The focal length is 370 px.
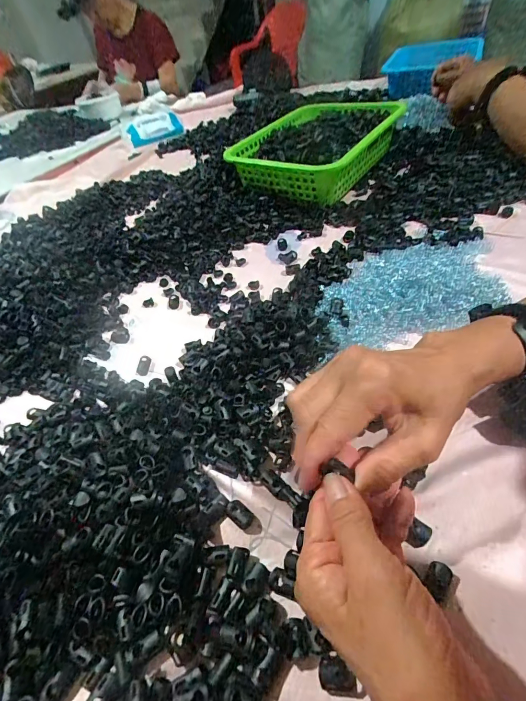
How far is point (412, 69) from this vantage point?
0.83 m

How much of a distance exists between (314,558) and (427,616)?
0.06m

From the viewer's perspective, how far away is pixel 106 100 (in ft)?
4.06

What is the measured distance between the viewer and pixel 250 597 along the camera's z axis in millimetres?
236

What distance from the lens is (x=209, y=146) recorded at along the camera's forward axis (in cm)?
84.2

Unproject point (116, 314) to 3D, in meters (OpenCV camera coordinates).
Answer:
(-0.189, -0.046, 0.475)

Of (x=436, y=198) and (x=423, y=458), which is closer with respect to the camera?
(x=423, y=458)

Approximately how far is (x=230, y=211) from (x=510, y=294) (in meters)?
0.40

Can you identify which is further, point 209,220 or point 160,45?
point 160,45

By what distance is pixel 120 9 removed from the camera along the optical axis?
122.5 cm

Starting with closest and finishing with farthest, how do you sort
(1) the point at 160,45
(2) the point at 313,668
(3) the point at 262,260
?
1. (2) the point at 313,668
2. (3) the point at 262,260
3. (1) the point at 160,45

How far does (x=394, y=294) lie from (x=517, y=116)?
1.679 feet

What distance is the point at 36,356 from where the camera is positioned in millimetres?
421

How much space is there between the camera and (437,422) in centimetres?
22.4

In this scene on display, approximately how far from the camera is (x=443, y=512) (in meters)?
0.26

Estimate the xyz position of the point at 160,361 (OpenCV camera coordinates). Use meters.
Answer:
(-0.114, 0.013, 0.410)

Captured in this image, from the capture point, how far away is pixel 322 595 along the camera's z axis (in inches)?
7.11

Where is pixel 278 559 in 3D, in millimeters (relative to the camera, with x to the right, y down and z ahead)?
(10, 145, 255)

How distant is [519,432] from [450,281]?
0.590 ft

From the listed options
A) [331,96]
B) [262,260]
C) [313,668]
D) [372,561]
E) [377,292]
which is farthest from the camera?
[331,96]

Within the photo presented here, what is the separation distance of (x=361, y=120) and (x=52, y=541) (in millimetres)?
684

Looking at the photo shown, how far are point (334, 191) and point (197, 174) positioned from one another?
249 millimetres
